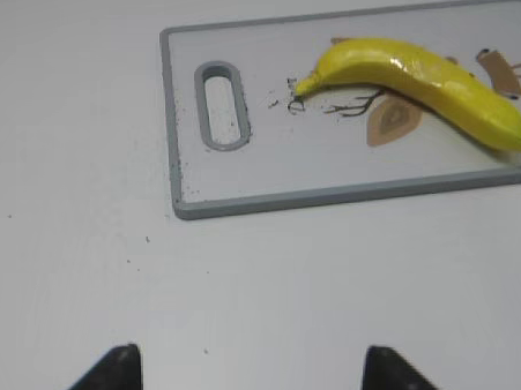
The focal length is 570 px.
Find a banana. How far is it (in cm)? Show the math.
Pixel: (397, 65)
Endpoints: (319, 61), (520, 113)
Apparent size = sqrt((520 - 319)**2 + (113 - 61)**2) = 208 px
Physical size ~ 16.0 cm
Distance = focal length * physical size / apparent size = 570 * 16.0 / 208 = 43.8 cm
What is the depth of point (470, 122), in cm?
43.1
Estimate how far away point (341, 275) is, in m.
0.388
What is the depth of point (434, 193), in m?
0.427
